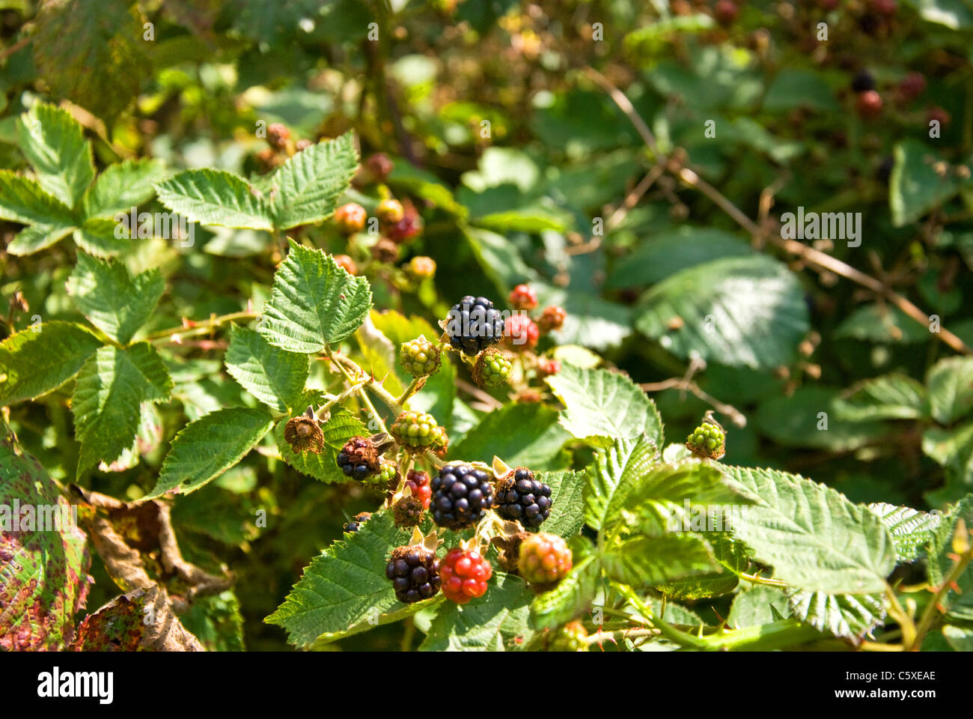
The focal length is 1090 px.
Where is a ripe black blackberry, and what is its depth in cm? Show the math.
Pixel: (474, 324)
Edge pixels: (460, 350), (487, 299)
Apparent size = √((487 − 460)² + (350 − 299)²) = 58 px
True size ≈ 1.9 cm
Distance = focal length × true size ÷ apparent size = 1090 × 1.9 ÷ 58 = 35.7 cm
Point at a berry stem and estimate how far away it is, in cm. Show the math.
Pixel: (200, 326)
Edge pixels: (146, 339), (256, 313)
Apparent size = √((256 − 146)² + (339 − 313)²) = 113 px
True size ≈ 4.3 cm
Distance = focal length × true size ÷ apparent size = 1090 × 4.3 ÷ 113 = 41.5 cm
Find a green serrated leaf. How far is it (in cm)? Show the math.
Pixel: (729, 313)
Edge pixels: (638, 311), (807, 313)
Apparent size = √((807 − 638)² + (313 − 311)²) = 169 px
True size ≈ 8.2 cm
Distance = focal length × true size ÷ apparent size = 1090 × 8.2 ÷ 169 = 52.9 cm
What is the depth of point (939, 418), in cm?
50.9
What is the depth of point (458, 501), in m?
0.32
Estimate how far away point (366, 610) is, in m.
0.34
